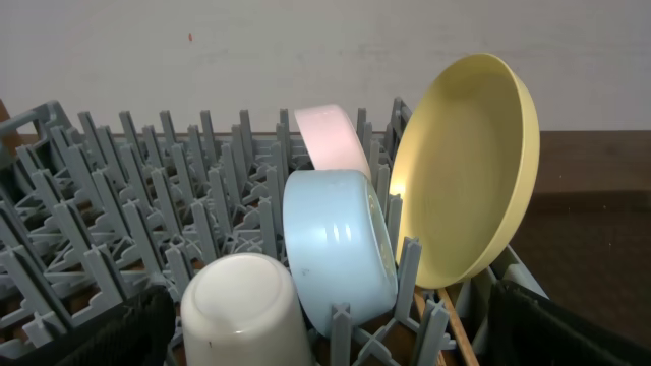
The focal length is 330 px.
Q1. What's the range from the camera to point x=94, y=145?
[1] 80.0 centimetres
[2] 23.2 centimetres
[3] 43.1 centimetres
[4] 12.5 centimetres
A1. [3]

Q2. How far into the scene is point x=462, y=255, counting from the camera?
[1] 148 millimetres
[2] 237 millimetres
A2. [2]

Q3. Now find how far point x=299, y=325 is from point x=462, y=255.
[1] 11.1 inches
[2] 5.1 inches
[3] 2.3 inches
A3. [2]

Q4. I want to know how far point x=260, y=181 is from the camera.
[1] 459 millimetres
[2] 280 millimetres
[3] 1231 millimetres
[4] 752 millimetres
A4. [1]

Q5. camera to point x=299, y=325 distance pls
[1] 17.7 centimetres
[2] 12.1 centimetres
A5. [1]

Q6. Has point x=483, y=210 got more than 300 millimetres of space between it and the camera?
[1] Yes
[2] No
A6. [2]

